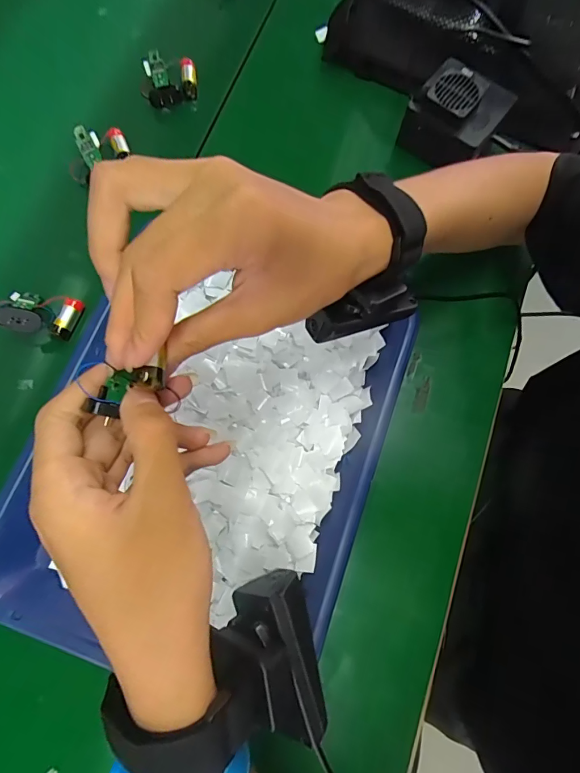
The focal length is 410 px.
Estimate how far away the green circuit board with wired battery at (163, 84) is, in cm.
42.3
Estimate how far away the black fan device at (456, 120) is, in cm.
38.7
